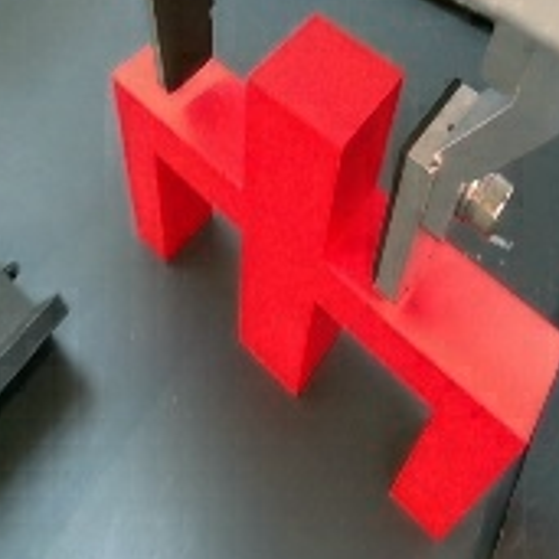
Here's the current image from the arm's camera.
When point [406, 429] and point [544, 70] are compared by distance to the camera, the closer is point [544, 70].
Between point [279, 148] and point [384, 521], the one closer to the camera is point [279, 148].
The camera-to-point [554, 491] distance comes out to 6.9 inches.
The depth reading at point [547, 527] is 6.7 inches.
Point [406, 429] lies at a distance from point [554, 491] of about 2.0 inches.
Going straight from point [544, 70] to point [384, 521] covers 5.2 inches.
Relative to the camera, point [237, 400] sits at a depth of 7.9 inches.
